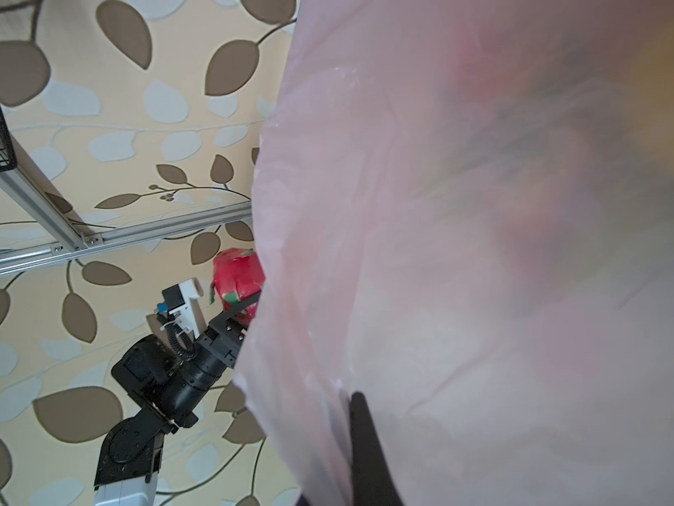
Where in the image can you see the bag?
(505,262)

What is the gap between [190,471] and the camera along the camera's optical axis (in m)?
0.63

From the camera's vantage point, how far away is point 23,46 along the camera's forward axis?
1.101ft

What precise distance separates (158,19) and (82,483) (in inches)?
30.04

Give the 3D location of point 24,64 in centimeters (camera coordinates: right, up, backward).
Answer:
(-37.6, 21.3, -35.0)

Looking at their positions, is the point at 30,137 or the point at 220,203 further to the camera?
the point at 220,203

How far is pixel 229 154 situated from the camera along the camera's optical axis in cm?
63.5

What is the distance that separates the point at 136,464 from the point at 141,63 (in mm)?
503

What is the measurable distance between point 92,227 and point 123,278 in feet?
0.41

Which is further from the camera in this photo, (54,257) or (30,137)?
(54,257)

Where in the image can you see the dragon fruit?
[237, 273]

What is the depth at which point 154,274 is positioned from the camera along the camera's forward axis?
73.2 cm

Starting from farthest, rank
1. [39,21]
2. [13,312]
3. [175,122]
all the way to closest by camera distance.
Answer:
[13,312] → [175,122] → [39,21]

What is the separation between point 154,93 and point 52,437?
63.7cm

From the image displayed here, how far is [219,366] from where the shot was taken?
42.5 centimetres

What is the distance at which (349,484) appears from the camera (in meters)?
0.07

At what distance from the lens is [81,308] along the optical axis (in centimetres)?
65.9

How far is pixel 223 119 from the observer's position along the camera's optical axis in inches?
21.40

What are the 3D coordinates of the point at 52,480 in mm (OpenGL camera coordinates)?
(-528, -395, -556)
